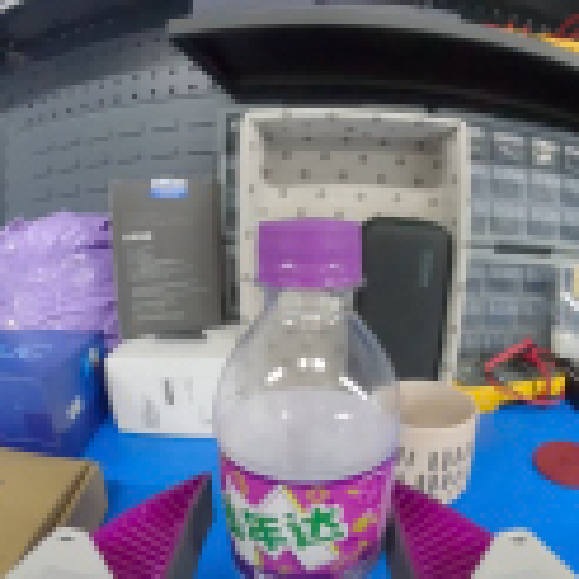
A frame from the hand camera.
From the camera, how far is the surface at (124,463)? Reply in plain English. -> Judging by eye, the surface at (124,463) is 0.368 m from the camera.
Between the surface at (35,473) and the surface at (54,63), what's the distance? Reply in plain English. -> The straight-line distance between the surface at (35,473) and the surface at (54,63) is 0.799 m.
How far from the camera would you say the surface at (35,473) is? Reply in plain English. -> The surface at (35,473) appears at a camera distance of 0.245 m.
